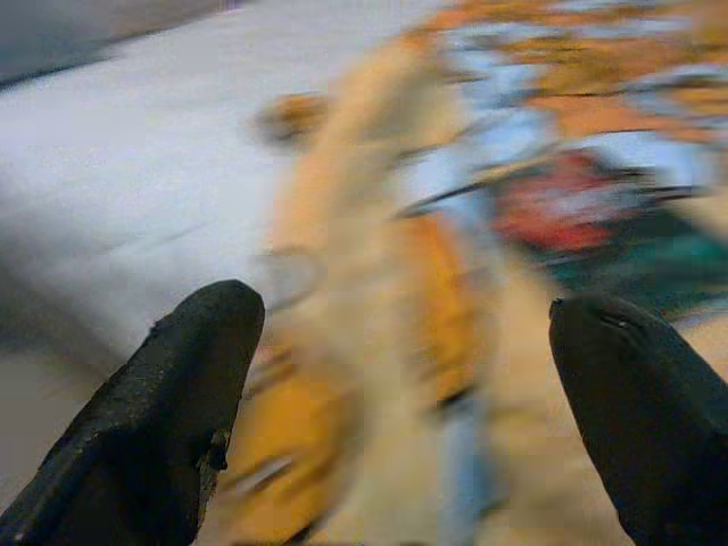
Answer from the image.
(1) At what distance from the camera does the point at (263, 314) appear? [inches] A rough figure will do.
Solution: 4 in.
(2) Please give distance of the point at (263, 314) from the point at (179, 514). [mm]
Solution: 51 mm.
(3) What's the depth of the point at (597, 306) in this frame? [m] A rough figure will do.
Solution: 0.09 m.
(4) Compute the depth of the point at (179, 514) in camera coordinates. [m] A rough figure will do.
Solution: 0.07 m.
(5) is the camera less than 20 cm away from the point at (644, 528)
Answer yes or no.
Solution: Yes.
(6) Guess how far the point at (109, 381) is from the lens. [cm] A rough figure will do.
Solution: 7 cm.
